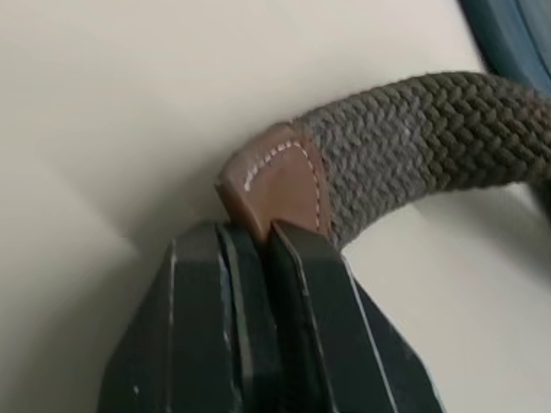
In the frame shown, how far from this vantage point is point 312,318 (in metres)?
0.067

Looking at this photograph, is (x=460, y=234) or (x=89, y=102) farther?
(x=460, y=234)

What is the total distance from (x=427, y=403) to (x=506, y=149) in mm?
103

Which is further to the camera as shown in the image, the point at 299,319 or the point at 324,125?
the point at 324,125

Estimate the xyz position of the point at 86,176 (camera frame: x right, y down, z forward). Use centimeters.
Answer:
(-3.2, -0.5, 9.6)

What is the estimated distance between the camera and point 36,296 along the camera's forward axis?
83mm

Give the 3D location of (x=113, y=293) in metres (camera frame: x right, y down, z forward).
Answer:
(-0.026, 0.014, 0.091)

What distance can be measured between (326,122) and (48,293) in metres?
0.069

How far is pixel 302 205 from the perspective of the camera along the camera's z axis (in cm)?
10.8

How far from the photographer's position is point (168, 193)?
10.6cm

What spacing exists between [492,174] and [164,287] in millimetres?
110

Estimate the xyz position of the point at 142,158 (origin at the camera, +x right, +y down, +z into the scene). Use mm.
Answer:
(-25, -9, 104)

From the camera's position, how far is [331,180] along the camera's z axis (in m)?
0.121

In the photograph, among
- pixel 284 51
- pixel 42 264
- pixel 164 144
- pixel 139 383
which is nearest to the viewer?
pixel 139 383

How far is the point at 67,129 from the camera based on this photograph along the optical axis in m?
0.096

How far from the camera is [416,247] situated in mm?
161

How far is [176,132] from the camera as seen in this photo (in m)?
0.112

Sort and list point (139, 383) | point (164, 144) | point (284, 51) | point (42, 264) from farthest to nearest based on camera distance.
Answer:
1. point (284, 51)
2. point (164, 144)
3. point (42, 264)
4. point (139, 383)

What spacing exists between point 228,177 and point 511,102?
91 millimetres

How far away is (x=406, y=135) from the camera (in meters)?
0.143

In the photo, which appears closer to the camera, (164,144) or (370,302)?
(370,302)
